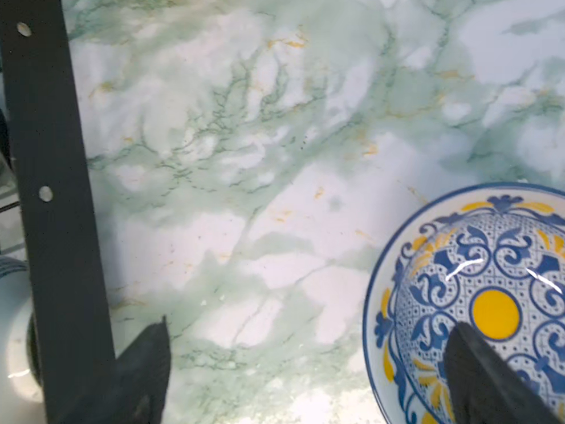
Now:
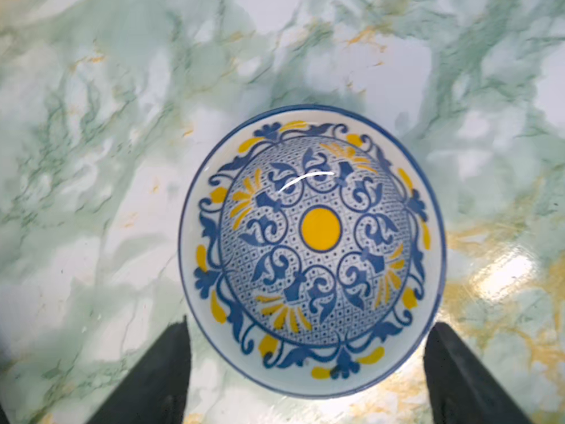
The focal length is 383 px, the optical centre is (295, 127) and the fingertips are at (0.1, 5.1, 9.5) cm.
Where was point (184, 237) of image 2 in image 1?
[379, 276]
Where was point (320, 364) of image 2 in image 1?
out of view
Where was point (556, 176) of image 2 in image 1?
out of view
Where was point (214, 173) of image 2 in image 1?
[427, 222]
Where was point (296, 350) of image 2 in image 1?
out of view
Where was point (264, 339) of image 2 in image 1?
[425, 416]
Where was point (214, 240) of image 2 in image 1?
[396, 286]
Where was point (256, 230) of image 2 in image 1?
[424, 286]
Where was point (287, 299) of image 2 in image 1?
[440, 375]
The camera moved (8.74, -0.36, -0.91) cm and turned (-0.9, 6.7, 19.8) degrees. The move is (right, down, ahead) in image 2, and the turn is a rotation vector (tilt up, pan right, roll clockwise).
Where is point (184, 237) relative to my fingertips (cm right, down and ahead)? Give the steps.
Match in image 1: (379, 276)
Lens distortion: small
Corrected for the turn = (379, 276) rotated by (0.9, -6.7, -19.8) degrees = (376, 237)
Shift in x = 376 − 184 = 192 px
Pixels from centre = 376 − 295 = 81 px
Depth = (focal length × move right − pixels from centre × move ahead) / shift = (383 × 8.74 − 81 × (-0.91)) / 192 = (3347.42 − (-73.71)) / 192 = 3421.13 / 192 = 17.8 cm
Right of the camera ≈ -5.2 cm
Down from the camera ≈ 4.8 cm
From the fingertips = (right, down, depth) − fingertips = (-5.2, 4.8, 17.8) − (0.1, 5.1, 9.5) = (-5.3, -0.3, 8.3) cm
If I closed now, would that point be between the fingertips? no
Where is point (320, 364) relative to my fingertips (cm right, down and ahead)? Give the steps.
Match in image 1: out of view, so can't triangulate
Depth by eye ≈ 17.5 cm
Right of the camera ≈ 1.1 cm
Down from the camera ≈ 10.2 cm
From the fingertips = (right, down, depth) − fingertips = (1.1, 10.2, 17.5) − (0.1, 5.1, 9.5) = (1.0, 5.1, 8.0) cm
If I closed now, would that point be between the fingertips? no
